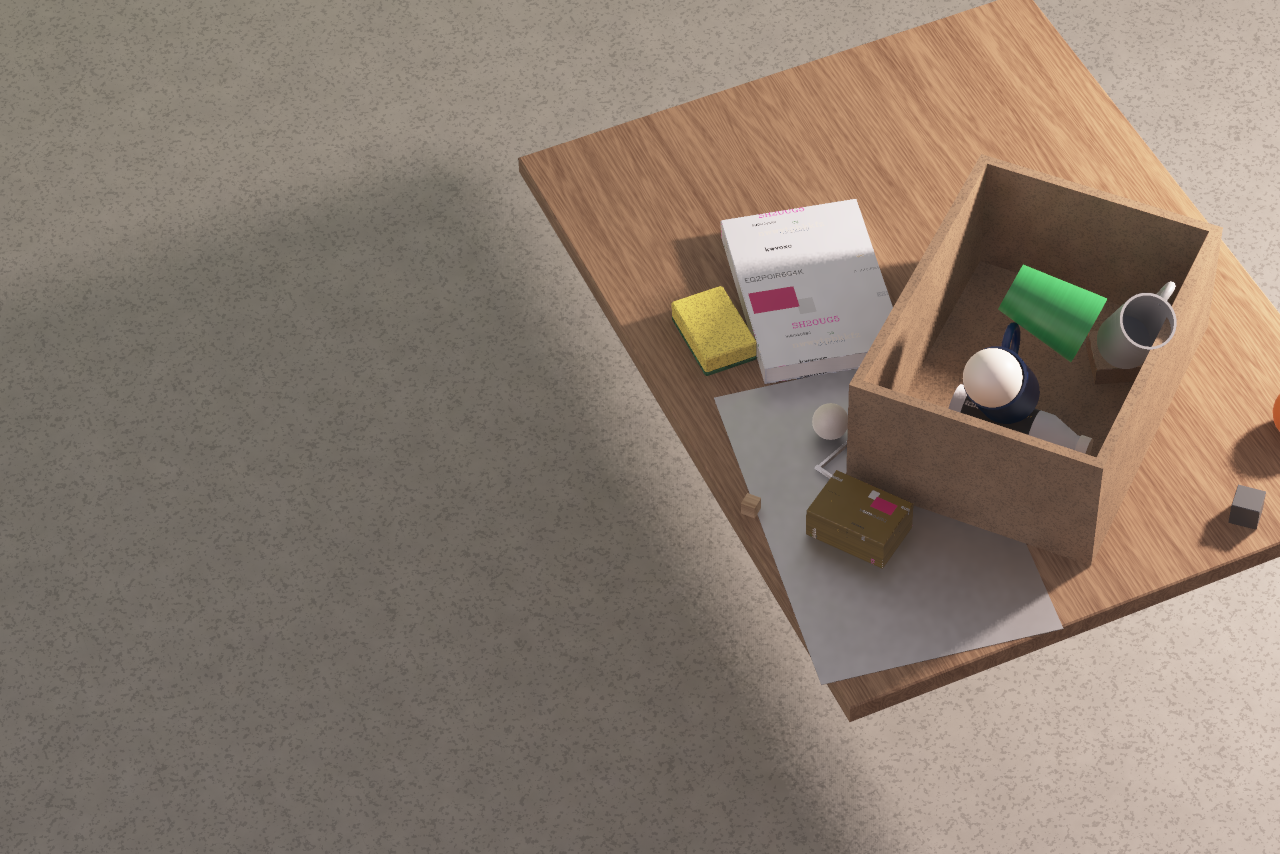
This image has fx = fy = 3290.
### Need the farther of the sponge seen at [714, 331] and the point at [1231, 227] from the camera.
the point at [1231, 227]

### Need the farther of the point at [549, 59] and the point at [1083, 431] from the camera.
the point at [549, 59]

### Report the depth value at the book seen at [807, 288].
396 cm

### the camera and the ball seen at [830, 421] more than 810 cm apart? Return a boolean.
false

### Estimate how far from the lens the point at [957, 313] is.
396 cm

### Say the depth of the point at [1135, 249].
388 cm

